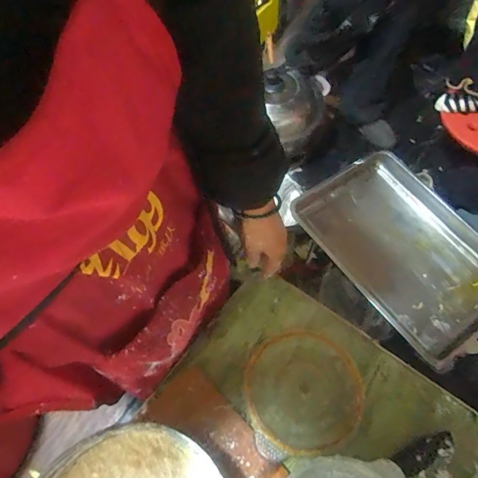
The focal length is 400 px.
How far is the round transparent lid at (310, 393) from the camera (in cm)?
59.8
